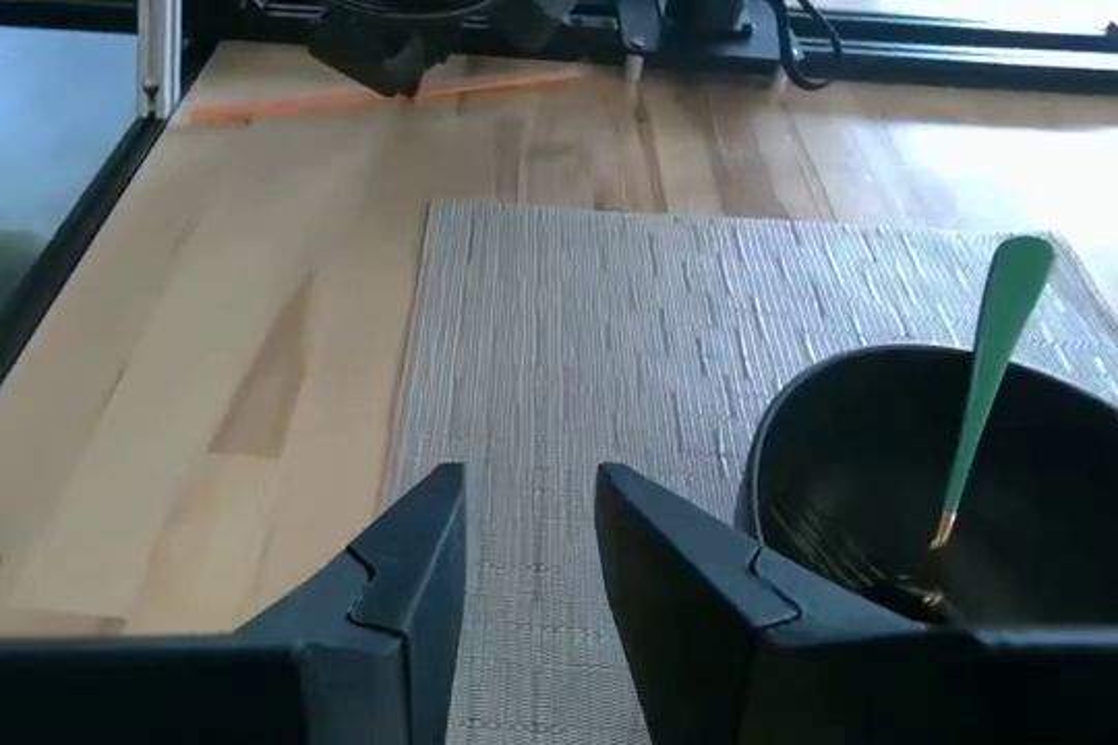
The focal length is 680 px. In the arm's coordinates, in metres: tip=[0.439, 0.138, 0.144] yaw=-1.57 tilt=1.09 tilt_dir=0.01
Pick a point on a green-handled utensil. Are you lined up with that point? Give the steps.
Green-handled utensil: at (982, 383)
Spot straight below the gripper: (512, 729)
Error right in the picture ~ 0.157 m
Error up in the picture ~ 0.088 m
Picture right, in the arm's axes = (cos(yaw), sin(yaw)) = (cos(-1.57), sin(-1.57)) = (0.001, -1.000)
Picture up, in the arm's axes = (-sin(yaw), cos(yaw)) = (1.000, 0.001)
Move = error right * picture right + error up * picture up = 0.157 * (0.001, -1.000) + 0.088 * (1.000, 0.001) = (0.088, -0.157) m
New position = tip + move = (0.439, 0.138) + (0.088, -0.157) = (0.527, -0.019) m
Length of the move = sqrt(0.088**2 + (-0.157)**2) = 0.180 m
Lined up (within 0.02 m)? 0.180 >= 0.02, so no
